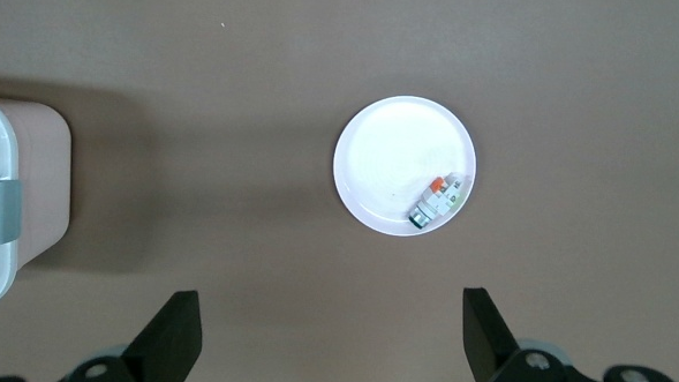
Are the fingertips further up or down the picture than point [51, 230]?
down

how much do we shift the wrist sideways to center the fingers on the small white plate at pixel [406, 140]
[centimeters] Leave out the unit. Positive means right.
+7

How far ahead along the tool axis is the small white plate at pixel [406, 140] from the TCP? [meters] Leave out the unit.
0.43

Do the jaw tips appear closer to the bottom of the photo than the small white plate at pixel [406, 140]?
yes

